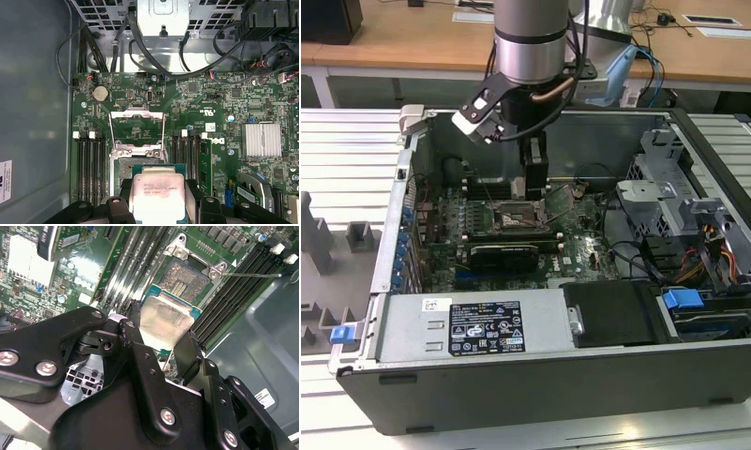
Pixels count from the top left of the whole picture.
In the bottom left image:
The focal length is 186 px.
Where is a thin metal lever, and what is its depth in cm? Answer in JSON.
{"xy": [252, 274], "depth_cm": 20.7}
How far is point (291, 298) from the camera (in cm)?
19.0
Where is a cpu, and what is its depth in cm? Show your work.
Position in the image: (166, 321)
Endpoints: (140, 308), (184, 333)
Span in pixels = √((184 − 140)² + (333 − 308)²) = 51 px
True span ≈ 4.1 cm
Depth = focal length × true span ÷ span in pixels = 186 × 4.1 ÷ 51 = 15.0 cm
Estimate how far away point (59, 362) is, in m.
0.065
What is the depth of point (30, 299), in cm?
23.3
